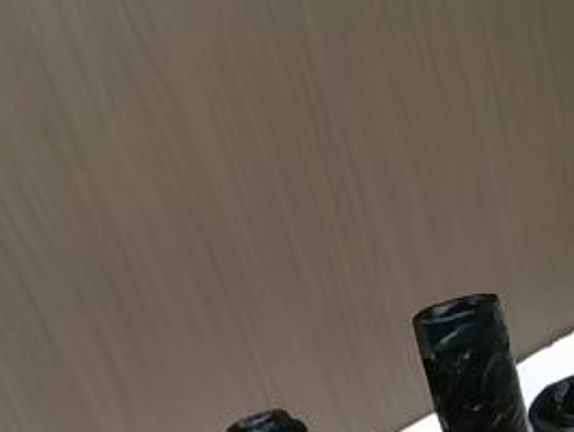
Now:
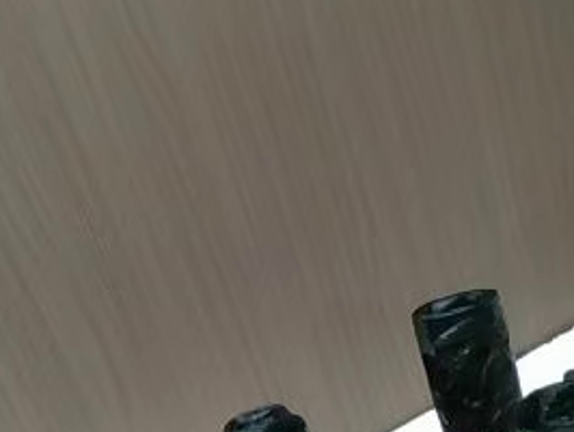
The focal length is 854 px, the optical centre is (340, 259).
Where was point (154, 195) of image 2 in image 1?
[155, 199]
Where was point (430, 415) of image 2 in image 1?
[431, 419]
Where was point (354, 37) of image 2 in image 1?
[355, 41]
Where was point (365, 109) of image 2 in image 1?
[366, 112]
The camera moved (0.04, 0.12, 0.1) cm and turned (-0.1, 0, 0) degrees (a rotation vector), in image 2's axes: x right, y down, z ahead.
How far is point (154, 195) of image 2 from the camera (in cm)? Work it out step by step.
Same point in image 1: (155, 199)
Lens distortion: small
Corrected for the turn = (155, 199) rotated by (0.1, 0, 0) degrees = (155, 198)
Parallax in y = 198 − 195 = 3 px, too small to triangulate
Estimated depth ≈ 54.6 cm
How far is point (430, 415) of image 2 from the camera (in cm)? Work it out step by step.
Same point in image 1: (431, 419)
Lens distortion: small
Corrected for the turn = (431, 419) rotated by (0.1, 0, 0) degrees = (431, 417)
Parallax in y = 417 − 415 = 2 px, too small to triangulate
Estimated depth ≈ 66.4 cm
